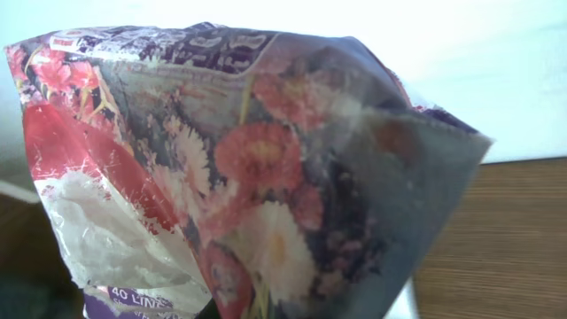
Q: Could you estimate how far pixel (493, 237) is from the camera?
1: 21.4 cm 2: 37.1 cm
A: 1
Q: Find the depth of pixel (559, 195).
1: 20.8 cm 2: 45.1 cm
A: 1
Q: Find the distance between pixel (526, 126) and the camera.
1: 22.3 cm 2: 40.8 cm
A: 1
Q: How far is pixel (449, 278) from pixel (545, 243)?
1: 13.6 cm 2: 9.5 cm 3: 4.7 cm 4: 6.7 cm
A: 4
Q: What's the depth to pixel (500, 237)?
1: 21.2 cm 2: 12.5 cm
A: 1
Q: What is the distance between the camera and pixel (516, 183)?
1: 36.9 cm 2: 98.8 cm 3: 60.4 cm 4: 22.6 cm
A: 4
